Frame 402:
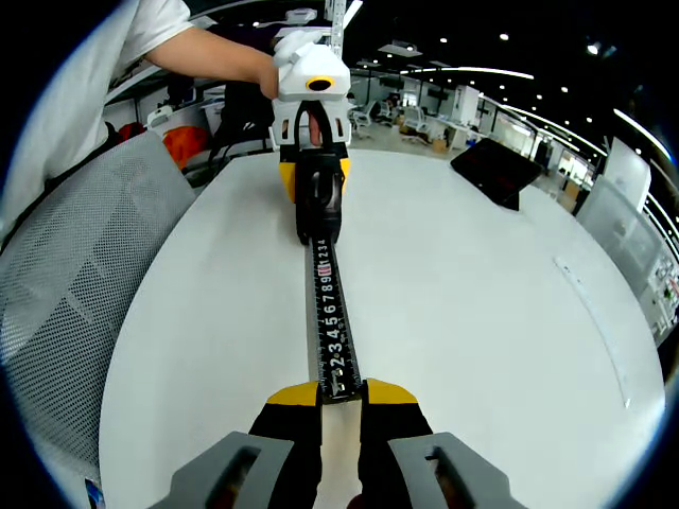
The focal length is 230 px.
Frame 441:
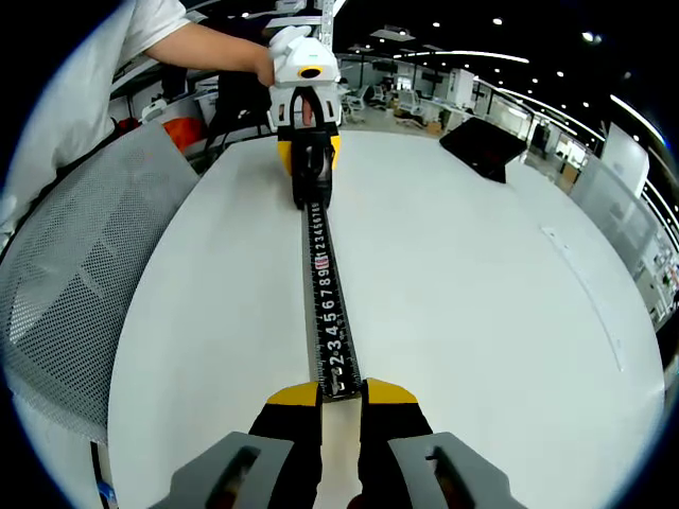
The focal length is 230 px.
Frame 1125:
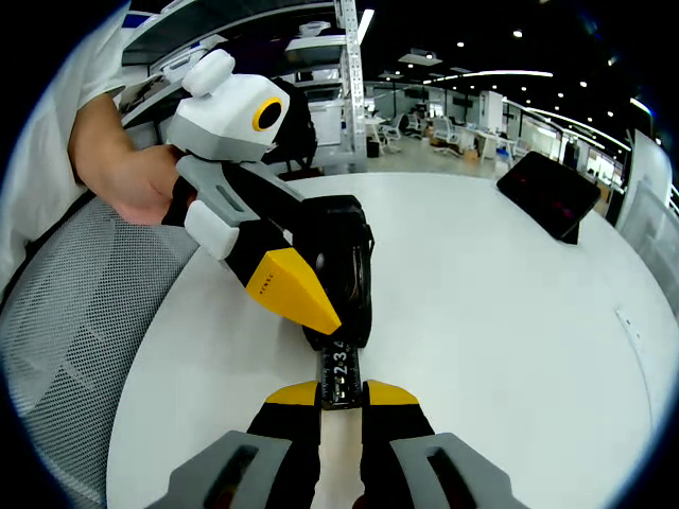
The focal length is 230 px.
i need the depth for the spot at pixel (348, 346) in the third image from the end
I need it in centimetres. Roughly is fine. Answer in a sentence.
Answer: The image puts the spot at pixel (348, 346) in the third image from the end at a depth of 13 centimetres.
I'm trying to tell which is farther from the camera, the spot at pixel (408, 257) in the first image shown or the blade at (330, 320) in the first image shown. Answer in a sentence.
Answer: Between the spot at pixel (408, 257) in the first image shown and the blade at (330, 320) in the first image shown, the one lying at greater depth is the spot at pixel (408, 257) in the first image shown.
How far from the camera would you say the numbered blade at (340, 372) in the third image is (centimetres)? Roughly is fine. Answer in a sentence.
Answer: The distance between the camera and the numbered blade at (340, 372) in the third image comes out to 12 centimetres.
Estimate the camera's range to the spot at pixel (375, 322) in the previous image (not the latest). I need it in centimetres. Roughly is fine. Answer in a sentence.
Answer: The spot at pixel (375, 322) in the previous image (not the latest) sits 15 centimetres from the camera.
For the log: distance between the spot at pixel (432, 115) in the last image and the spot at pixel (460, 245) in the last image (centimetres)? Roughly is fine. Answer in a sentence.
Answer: The direct distance between the spot at pixel (432, 115) in the last image and the spot at pixel (460, 245) in the last image works out to 587 centimetres.
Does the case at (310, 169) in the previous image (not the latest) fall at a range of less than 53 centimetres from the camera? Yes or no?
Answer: Yes.
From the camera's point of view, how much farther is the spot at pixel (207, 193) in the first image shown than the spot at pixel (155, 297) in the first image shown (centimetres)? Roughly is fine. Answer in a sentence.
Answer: Depth-wise, the spot at pixel (207, 193) in the first image shown exceeds the spot at pixel (155, 297) in the first image shown by 17 centimetres.
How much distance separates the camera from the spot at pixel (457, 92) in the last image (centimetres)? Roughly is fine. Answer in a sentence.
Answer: As far as I can tell, the spot at pixel (457, 92) in the last image is 381 centimetres from the camera.
